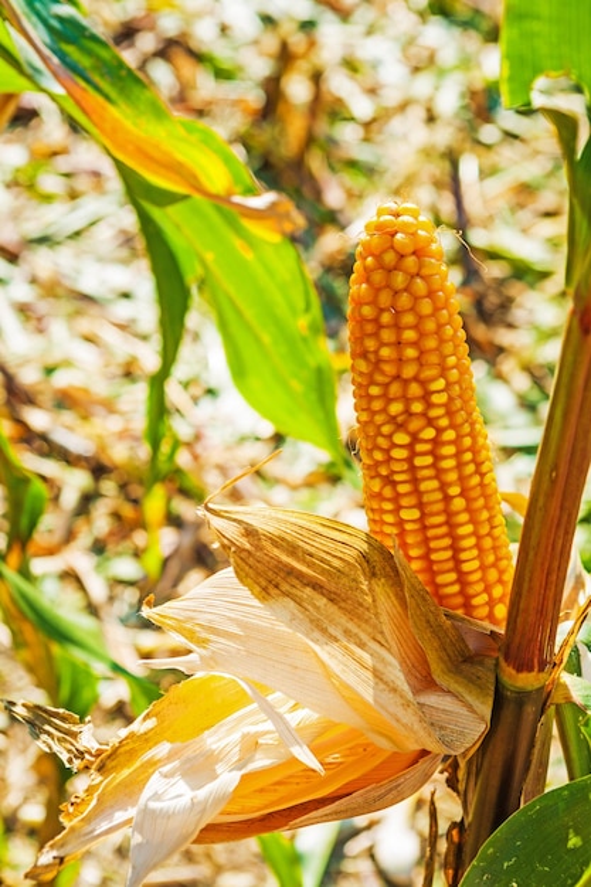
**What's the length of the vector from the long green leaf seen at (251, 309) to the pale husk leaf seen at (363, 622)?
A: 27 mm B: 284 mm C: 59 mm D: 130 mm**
B

